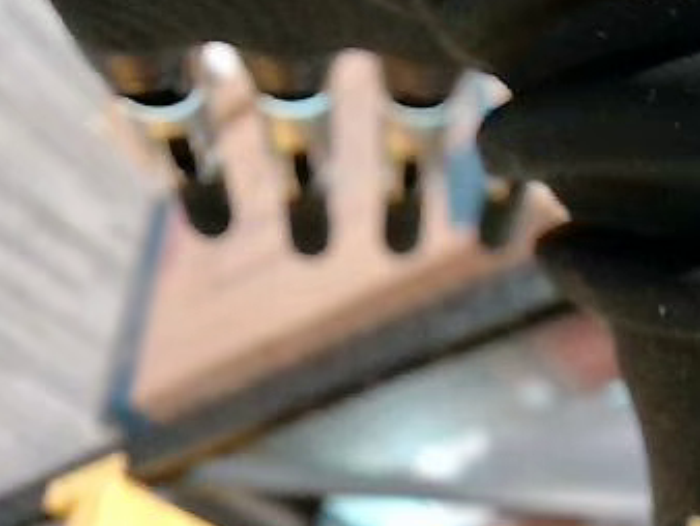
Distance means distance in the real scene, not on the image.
Euclidean point (172, 371)–point (537, 195): 54 cm.
depth order point (135, 239) vs point (537, 195) - farther: Point (135, 239).
closest between point (243, 284) and point (353, 365): Point (353, 365).
viewer distance to point (585, 23): 6 cm.
